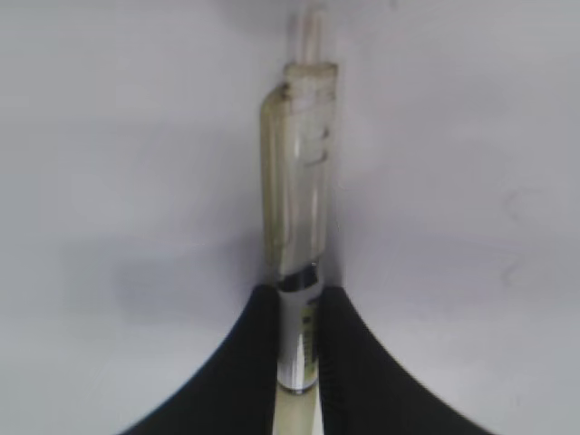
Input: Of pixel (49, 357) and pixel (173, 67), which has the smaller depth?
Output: Pixel (173, 67)
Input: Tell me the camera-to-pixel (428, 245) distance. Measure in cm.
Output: Approx. 11.7 cm
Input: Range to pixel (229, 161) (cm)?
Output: Approx. 10.6 cm
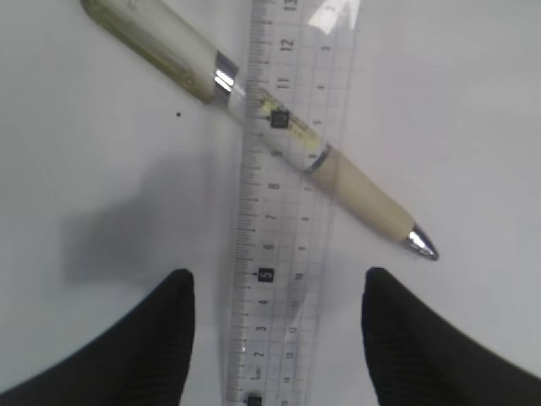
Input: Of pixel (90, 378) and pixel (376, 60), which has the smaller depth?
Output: Pixel (90, 378)
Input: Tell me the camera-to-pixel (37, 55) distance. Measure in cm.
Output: Approx. 11.7 cm
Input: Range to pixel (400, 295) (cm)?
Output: Approx. 10.0 cm
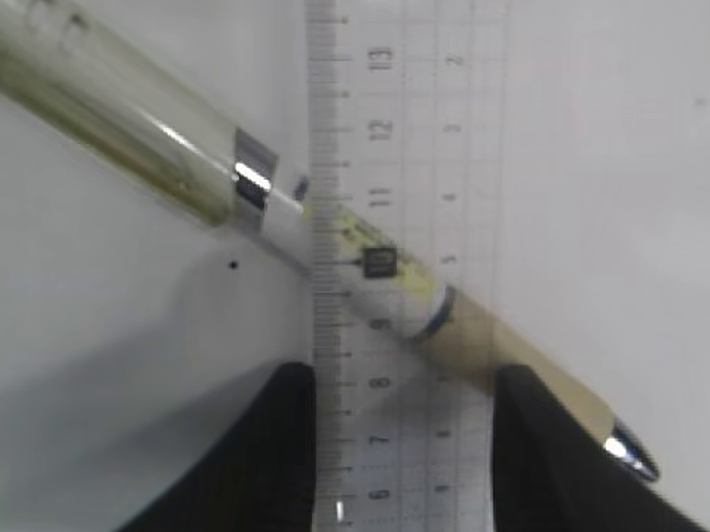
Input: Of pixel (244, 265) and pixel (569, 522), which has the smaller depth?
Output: Pixel (569, 522)
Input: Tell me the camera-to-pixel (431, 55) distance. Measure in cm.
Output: Approx. 10.3 cm
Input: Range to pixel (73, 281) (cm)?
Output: Approx. 10.6 cm
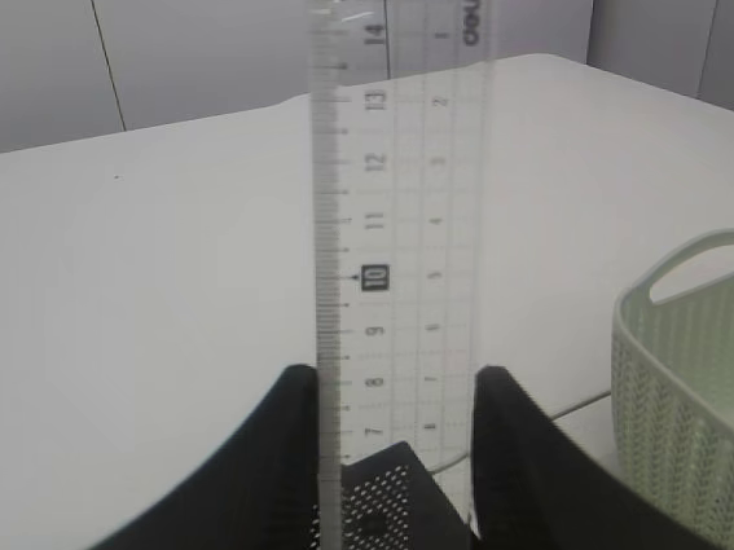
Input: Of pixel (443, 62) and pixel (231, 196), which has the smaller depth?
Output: Pixel (443, 62)
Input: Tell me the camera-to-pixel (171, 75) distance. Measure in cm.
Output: Approx. 82.6 cm
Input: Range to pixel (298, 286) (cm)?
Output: Approx. 45.7 cm
